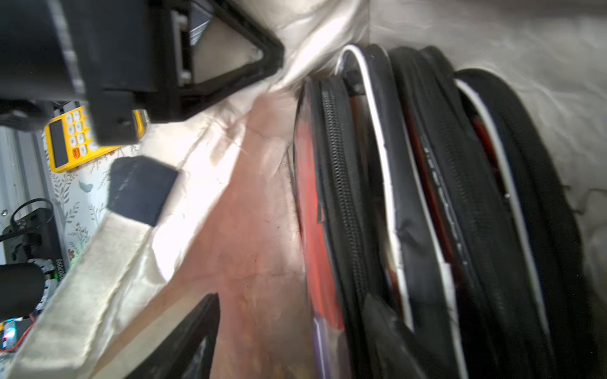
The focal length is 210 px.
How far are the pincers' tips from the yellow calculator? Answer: 40.0 cm
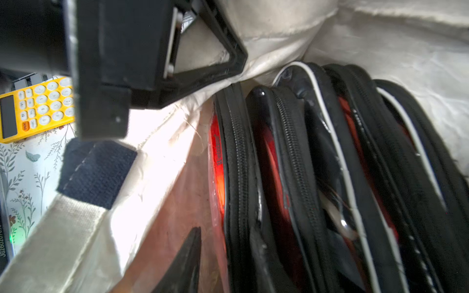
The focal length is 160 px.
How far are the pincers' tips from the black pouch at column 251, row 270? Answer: 1.9 cm
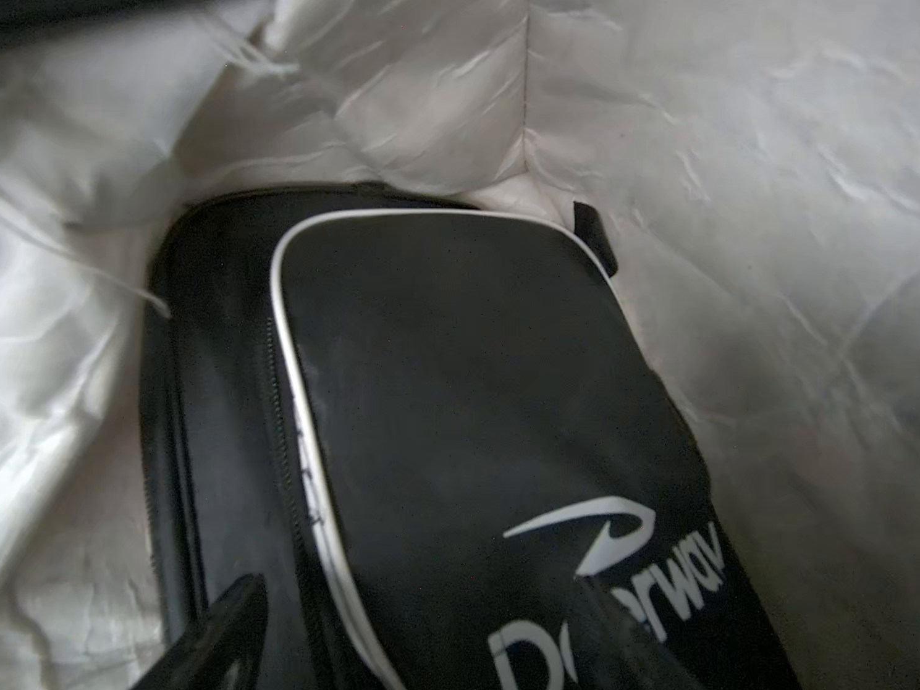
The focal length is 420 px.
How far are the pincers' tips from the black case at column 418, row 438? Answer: 3.9 cm
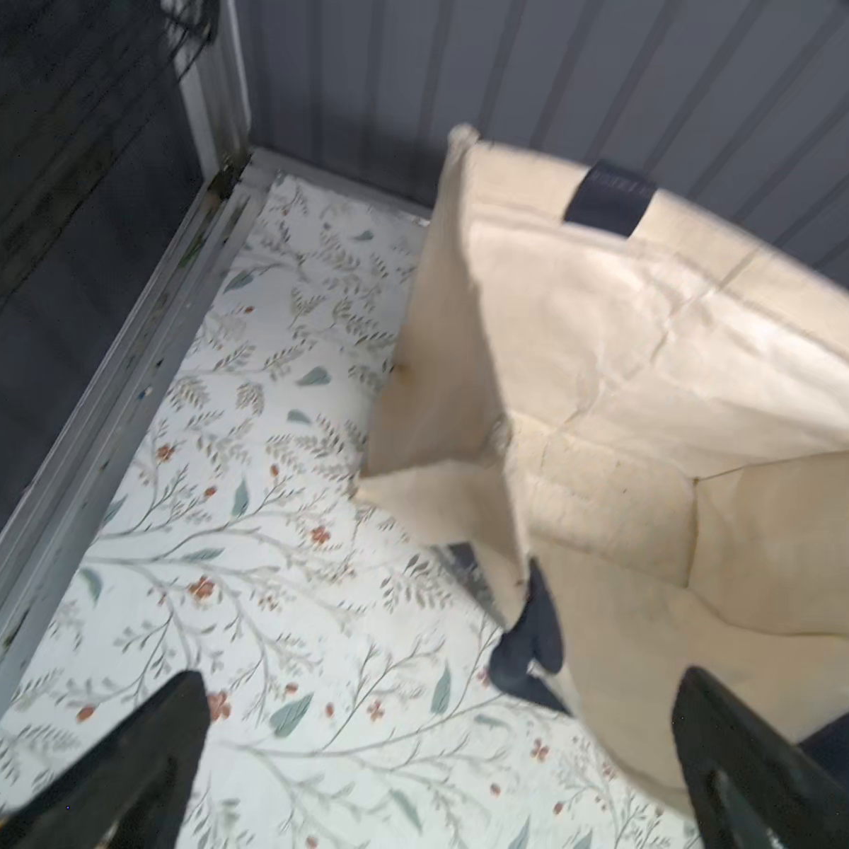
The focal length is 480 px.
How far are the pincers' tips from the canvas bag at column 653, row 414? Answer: 33.9 cm
